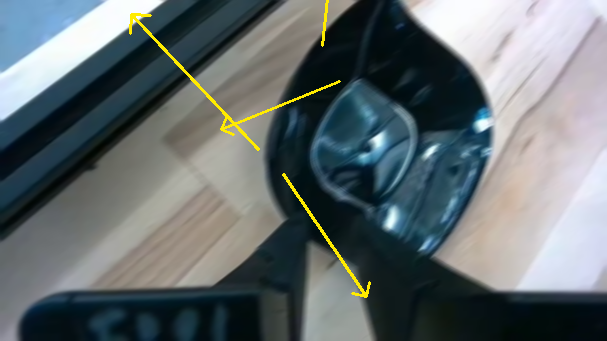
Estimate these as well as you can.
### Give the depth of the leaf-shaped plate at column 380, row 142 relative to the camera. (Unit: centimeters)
12.6

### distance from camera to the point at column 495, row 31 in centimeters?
16.3

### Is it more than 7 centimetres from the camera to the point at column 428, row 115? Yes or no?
Yes.

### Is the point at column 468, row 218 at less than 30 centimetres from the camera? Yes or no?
Yes.

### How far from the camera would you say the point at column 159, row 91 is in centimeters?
10.9

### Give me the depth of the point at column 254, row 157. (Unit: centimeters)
12.4

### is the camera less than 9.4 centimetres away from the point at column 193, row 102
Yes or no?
No.

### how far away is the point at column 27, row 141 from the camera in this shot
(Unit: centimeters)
9.3

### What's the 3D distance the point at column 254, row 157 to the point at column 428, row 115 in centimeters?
7.2

